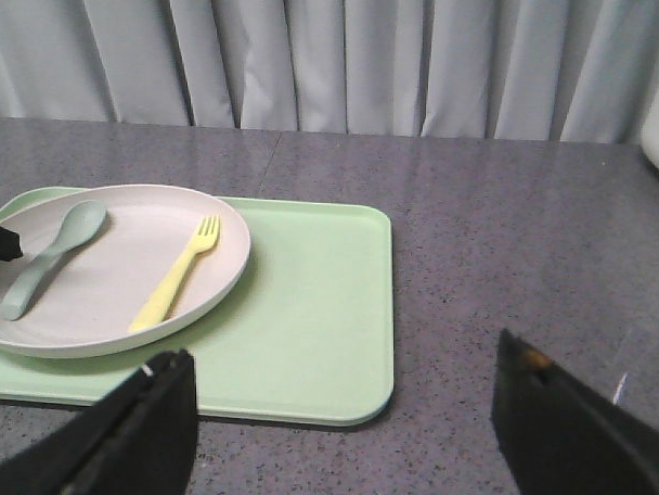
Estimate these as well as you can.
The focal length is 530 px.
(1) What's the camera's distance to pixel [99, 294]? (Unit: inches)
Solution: Roughly 17.0 in.
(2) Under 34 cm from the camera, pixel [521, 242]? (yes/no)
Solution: no
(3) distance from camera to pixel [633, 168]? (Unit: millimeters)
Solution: About 649 mm.
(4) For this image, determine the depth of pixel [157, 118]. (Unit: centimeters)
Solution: 74.7 cm, roughly.
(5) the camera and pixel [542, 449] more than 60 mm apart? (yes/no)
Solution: yes
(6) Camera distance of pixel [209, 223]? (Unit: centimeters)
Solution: I'd estimate 51.2 cm.
